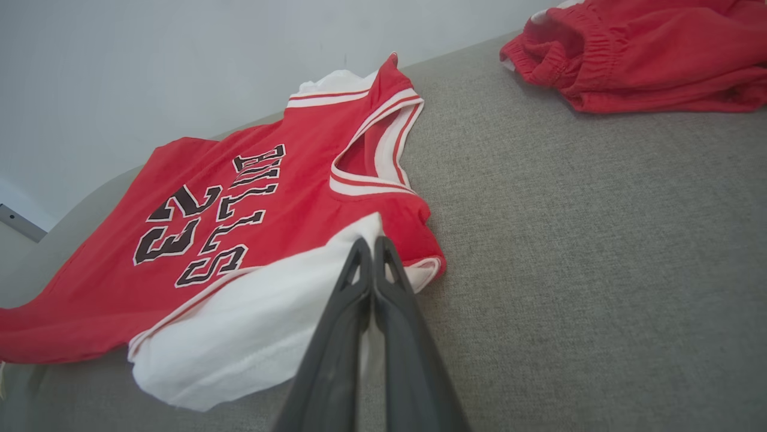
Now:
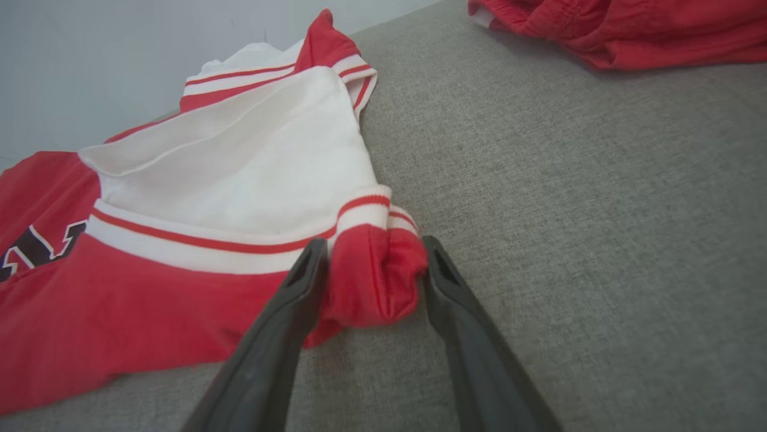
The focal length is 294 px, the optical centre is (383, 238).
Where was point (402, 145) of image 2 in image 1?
[431, 154]
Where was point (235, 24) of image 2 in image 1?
[324, 48]
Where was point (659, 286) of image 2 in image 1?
[563, 247]
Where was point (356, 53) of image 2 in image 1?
[410, 87]
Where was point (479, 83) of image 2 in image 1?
[493, 115]
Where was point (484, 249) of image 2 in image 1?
[466, 219]
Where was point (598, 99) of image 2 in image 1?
[569, 132]
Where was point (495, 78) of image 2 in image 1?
[505, 112]
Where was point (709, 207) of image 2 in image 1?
[615, 206]
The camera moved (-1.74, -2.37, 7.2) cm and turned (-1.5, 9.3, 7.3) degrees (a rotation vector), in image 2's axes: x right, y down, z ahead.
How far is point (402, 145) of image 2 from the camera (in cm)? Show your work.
Same point in image 1: (431, 154)
Lens distortion: small
Corrected for the turn = (431, 154) rotated by (1.5, -9.3, -7.3) degrees = (372, 144)
Shift in x = 372 − 402 = -30 px
Pixels from centre = 372 − 383 = -11 px
Depth = (focal length × move right − pixels from centre × move ahead) ÷ shift = (294 × (-1.74) − (-11) × 7.2) ÷ (-30) = (-511.56 − (-79.2)) ÷ (-30) = -432.36 ÷ (-30) = 14.4 cm
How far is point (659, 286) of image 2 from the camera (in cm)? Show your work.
Same point in image 1: (563, 247)
Lens distortion: too large to triangulate
Estimated depth ≈ 8.4 cm
